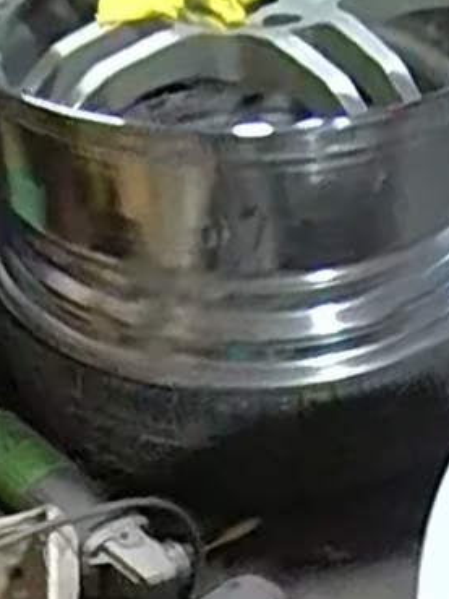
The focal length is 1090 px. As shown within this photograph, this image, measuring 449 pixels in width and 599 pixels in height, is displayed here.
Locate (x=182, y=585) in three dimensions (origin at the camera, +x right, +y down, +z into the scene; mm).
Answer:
(-34, 228, 856)

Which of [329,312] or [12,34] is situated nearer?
[329,312]

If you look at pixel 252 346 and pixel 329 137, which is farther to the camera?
pixel 252 346

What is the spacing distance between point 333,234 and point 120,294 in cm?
18.7

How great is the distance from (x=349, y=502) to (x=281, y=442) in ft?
0.28

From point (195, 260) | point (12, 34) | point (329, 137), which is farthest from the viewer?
point (12, 34)

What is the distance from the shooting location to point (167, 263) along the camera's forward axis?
0.86 meters

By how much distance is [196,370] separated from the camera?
87.4 centimetres

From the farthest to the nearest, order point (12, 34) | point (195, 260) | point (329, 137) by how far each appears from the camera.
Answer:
point (12, 34) → point (195, 260) → point (329, 137)

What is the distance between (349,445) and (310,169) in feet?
0.80

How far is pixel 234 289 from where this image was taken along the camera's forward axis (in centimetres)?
84.2

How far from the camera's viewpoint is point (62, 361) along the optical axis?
0.92 meters

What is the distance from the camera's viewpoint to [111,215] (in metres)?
0.86

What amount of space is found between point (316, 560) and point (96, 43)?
0.45 metres

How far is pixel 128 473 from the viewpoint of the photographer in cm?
90.5

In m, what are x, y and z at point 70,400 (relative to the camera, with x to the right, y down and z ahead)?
(-0.130, 0.085, 0.923)

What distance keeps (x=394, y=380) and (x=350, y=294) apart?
0.09 m

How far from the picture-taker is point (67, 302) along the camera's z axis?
2.973 feet

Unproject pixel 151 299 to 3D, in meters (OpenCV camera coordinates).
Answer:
(-0.058, 0.001, 0.882)

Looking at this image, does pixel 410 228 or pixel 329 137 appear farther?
pixel 410 228

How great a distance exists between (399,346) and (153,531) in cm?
24.9

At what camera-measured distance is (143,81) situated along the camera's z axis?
84.2cm

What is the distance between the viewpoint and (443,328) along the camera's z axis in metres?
0.88
